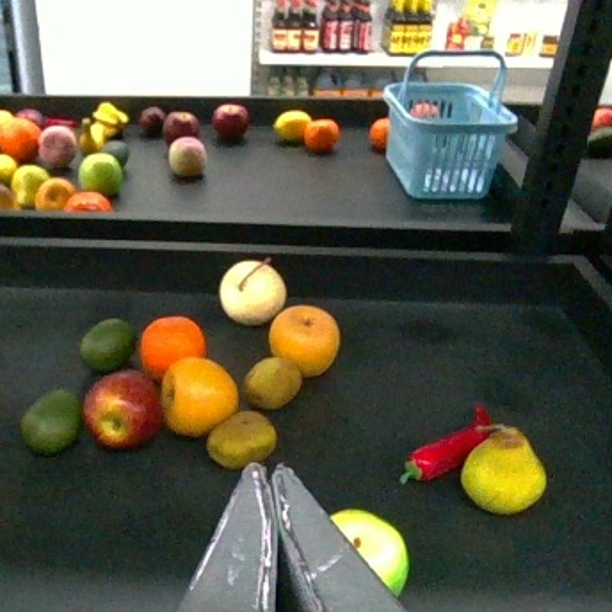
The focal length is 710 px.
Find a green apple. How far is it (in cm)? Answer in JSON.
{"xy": [376, 539], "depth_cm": 56.4}
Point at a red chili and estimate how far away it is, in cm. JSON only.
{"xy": [440, 458], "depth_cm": 70.7}
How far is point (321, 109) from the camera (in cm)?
177.6
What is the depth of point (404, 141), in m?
1.391
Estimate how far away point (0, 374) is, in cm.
86.2
